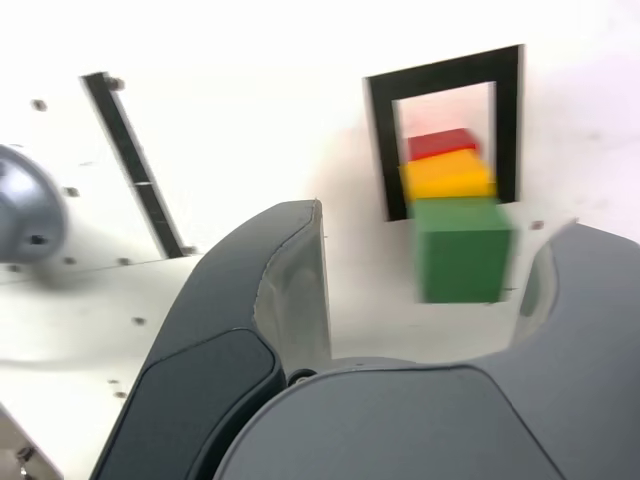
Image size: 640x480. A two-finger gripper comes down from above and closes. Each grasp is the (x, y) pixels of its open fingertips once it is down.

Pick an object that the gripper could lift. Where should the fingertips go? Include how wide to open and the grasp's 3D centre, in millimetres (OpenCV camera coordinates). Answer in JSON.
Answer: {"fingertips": [[387, 262], [518, 196]], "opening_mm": 74, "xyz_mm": [69, -5, 204]}

